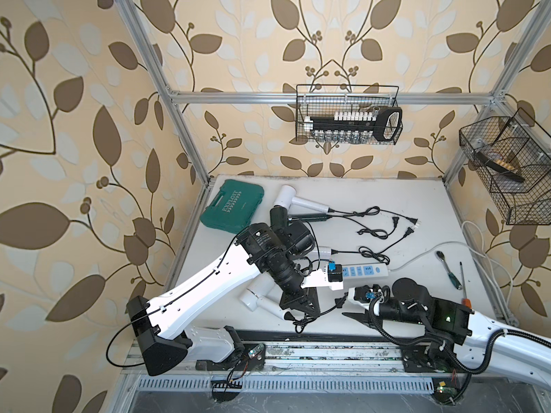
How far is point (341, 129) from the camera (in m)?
0.871
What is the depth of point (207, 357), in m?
0.575
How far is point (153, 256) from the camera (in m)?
0.885
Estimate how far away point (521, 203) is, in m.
0.614
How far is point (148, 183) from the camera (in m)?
0.851
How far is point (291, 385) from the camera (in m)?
0.713
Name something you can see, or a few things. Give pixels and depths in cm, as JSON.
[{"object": "black green dryer cord", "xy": [377, 233], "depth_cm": 103.2}, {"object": "black brush in basket", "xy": [511, 172], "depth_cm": 76.1}, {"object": "black white socket set", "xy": [382, 123], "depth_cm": 84.8}]
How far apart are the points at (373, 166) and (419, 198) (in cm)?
25.6
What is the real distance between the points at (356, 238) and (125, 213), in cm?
79.3
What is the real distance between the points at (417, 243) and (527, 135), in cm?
49.2
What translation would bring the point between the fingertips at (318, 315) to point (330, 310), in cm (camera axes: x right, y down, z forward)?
2.8, -0.8, 0.7
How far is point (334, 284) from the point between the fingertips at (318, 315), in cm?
11.1
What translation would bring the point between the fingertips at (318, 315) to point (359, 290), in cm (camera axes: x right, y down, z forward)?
9.4, -6.3, -0.9
